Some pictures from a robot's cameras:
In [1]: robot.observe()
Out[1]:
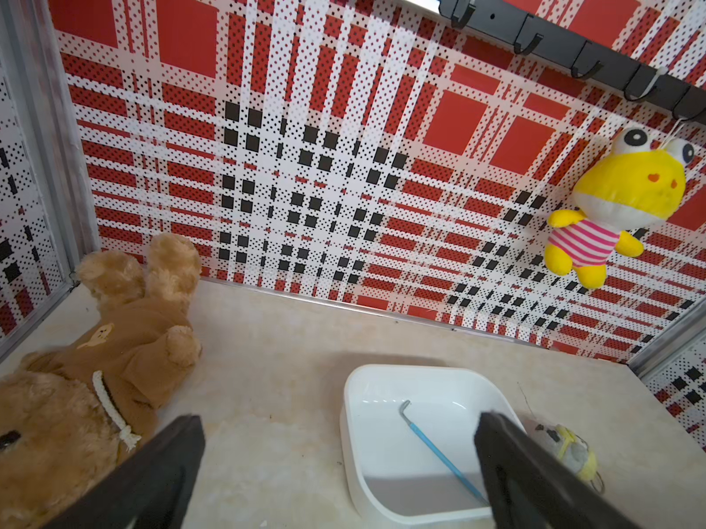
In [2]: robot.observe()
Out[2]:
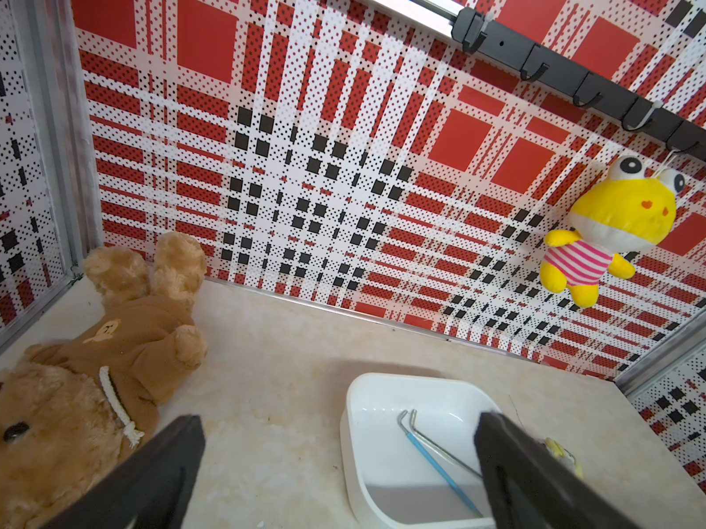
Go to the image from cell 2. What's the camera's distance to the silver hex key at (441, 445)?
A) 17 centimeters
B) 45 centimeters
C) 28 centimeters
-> B) 45 centimeters
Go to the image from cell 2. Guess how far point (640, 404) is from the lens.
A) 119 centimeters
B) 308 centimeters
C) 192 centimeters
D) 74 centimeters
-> D) 74 centimeters
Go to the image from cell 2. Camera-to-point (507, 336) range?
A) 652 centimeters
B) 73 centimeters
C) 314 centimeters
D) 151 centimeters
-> B) 73 centimeters
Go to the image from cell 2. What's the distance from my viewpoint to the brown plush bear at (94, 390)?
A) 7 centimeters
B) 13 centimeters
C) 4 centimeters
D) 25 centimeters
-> D) 25 centimeters
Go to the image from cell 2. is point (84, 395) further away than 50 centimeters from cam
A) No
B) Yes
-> A) No
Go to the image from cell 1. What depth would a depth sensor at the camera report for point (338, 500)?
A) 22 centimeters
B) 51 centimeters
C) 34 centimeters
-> C) 34 centimeters
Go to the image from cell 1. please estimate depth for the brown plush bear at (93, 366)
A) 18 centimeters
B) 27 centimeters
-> B) 27 centimeters
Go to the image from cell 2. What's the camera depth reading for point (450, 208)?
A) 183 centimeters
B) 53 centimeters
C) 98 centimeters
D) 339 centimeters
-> B) 53 centimeters
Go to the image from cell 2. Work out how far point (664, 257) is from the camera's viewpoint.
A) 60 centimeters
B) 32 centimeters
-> A) 60 centimeters
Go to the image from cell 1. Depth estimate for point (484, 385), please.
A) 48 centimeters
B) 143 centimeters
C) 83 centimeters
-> A) 48 centimeters
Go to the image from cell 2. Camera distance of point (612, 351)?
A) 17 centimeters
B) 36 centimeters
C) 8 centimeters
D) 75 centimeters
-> D) 75 centimeters
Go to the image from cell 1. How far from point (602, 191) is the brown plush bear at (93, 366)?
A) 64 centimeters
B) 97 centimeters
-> A) 64 centimeters
